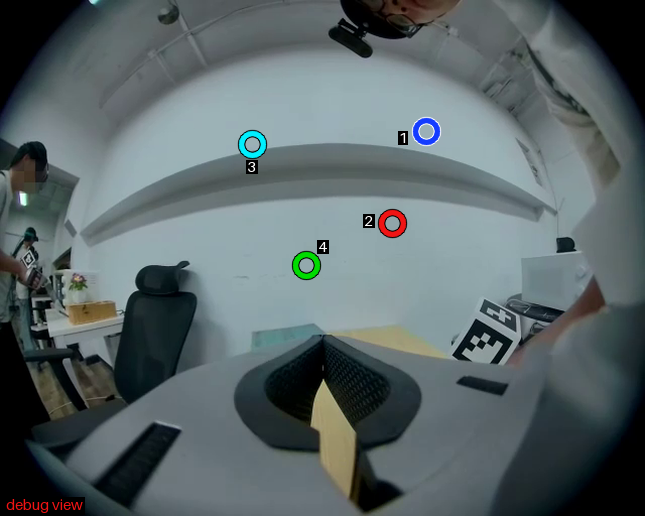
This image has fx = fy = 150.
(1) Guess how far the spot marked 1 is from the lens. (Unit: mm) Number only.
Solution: 541
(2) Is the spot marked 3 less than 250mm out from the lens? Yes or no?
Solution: no
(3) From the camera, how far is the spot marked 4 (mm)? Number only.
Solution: 645
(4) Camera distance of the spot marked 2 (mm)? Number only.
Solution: 659
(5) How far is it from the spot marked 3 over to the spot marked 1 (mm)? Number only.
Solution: 826
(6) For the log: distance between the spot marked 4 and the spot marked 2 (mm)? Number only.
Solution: 438
